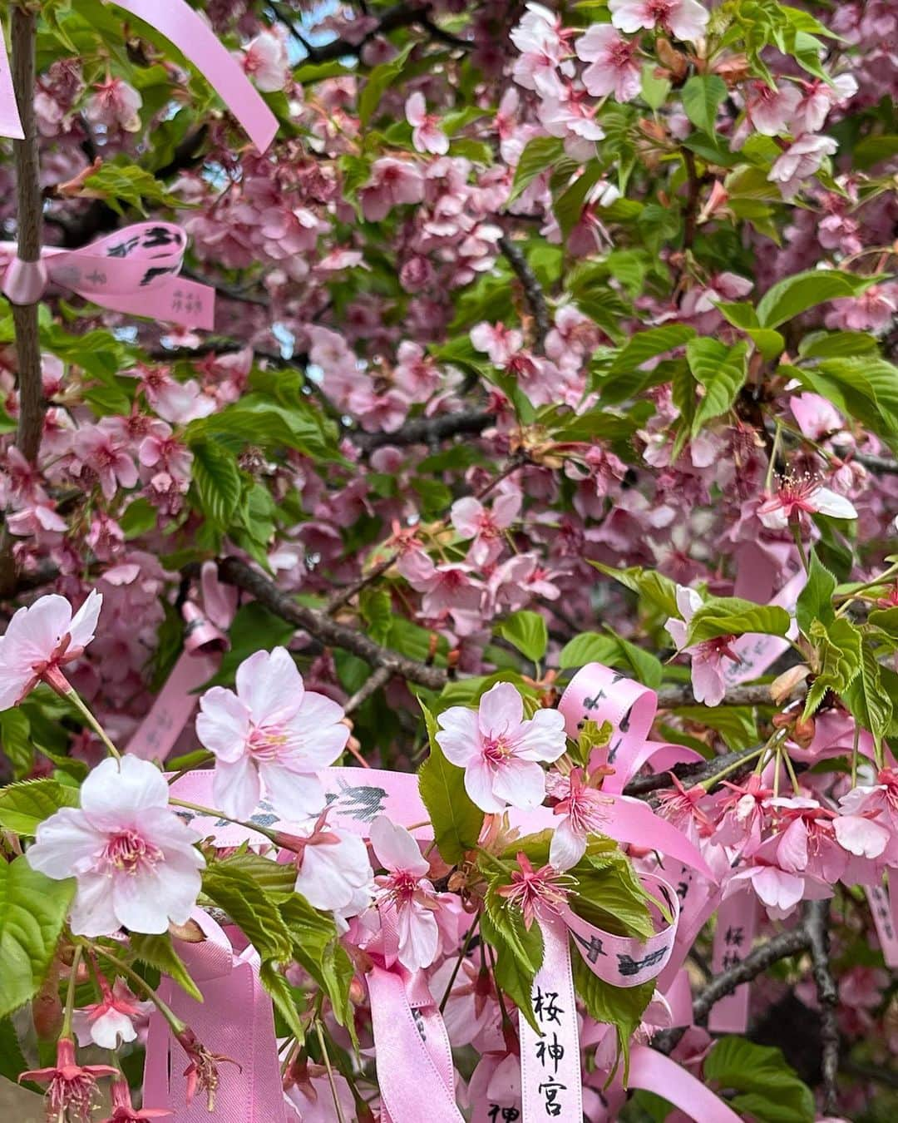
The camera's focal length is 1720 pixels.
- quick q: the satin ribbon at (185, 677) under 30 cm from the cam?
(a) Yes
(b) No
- b
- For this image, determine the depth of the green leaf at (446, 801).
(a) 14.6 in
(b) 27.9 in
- a
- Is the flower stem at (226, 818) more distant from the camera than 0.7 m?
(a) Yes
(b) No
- b
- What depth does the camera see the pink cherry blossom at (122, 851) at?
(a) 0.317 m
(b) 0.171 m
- a
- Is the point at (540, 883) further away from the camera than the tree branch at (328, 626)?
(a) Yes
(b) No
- b
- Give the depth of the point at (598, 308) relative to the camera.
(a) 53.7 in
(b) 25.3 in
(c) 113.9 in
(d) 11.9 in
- b
